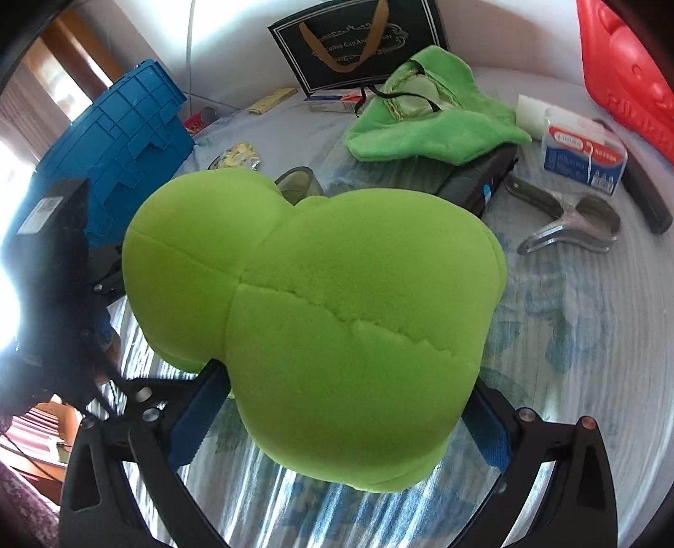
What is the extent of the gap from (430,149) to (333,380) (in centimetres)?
17.7

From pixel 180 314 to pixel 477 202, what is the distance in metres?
0.19

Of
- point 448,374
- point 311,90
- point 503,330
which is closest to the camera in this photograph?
point 448,374

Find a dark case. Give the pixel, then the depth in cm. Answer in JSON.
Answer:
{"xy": [480, 177], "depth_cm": 15.7}

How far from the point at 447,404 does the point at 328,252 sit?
66 mm

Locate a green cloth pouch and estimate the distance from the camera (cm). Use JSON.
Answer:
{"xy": [426, 113], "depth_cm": 19.2}

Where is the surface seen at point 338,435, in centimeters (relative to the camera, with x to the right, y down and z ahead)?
(0.0, 5.0, 7.6)

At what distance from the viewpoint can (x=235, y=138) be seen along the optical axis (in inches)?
17.09

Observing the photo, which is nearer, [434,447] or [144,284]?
[434,447]

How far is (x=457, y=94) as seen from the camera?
212 mm

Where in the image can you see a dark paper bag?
(358,38)

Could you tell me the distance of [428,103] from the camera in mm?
199

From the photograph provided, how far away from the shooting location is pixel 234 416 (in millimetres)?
171

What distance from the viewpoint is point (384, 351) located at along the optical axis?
77 mm

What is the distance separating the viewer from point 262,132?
392 mm

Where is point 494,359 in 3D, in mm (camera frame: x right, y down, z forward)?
(93, 44, 128)

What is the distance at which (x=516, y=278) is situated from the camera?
0.14 meters

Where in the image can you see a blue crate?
(113,139)

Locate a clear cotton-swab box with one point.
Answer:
[583, 155]

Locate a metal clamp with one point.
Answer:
[577,223]

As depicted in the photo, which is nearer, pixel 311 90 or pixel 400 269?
pixel 400 269

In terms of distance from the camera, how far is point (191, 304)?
0.10 m

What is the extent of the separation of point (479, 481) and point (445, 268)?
0.12 metres
